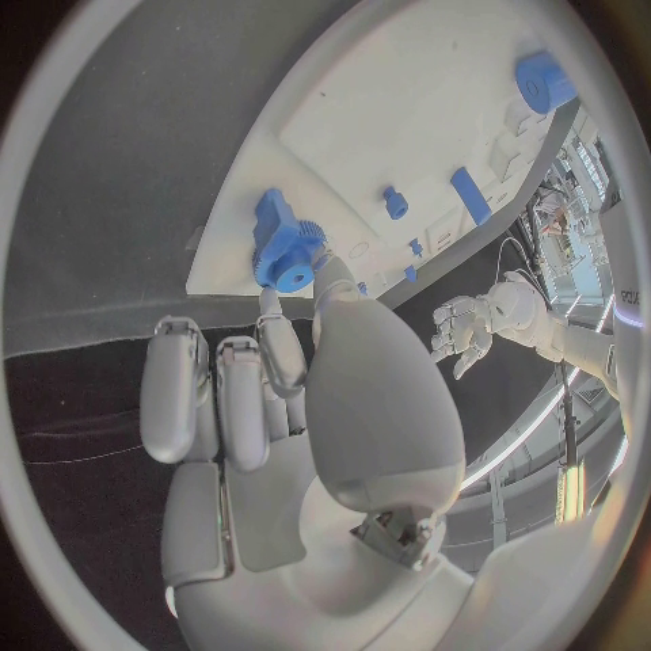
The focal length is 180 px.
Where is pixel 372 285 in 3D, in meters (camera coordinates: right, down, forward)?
(0.095, -0.057, 0.317)

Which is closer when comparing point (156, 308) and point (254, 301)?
point (156, 308)

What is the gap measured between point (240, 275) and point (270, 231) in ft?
0.225

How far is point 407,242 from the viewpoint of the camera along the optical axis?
217 millimetres

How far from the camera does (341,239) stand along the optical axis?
0.510 feet

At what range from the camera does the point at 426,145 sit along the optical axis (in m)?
0.074

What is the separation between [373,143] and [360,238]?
0.323 feet

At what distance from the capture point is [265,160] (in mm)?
70

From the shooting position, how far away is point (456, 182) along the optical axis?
0.335 ft

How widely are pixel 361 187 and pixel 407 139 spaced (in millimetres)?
34

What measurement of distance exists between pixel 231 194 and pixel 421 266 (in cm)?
39.6

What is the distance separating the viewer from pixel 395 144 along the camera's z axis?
7.1cm

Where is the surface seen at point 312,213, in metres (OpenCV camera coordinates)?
(-0.004, -0.060, 0.114)

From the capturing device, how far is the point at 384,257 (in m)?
0.232

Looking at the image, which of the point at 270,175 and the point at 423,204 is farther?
the point at 423,204

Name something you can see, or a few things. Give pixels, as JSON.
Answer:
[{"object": "gear", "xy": [286, 254]}]

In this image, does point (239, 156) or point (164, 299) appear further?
point (164, 299)

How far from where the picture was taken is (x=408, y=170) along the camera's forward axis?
8.9 centimetres
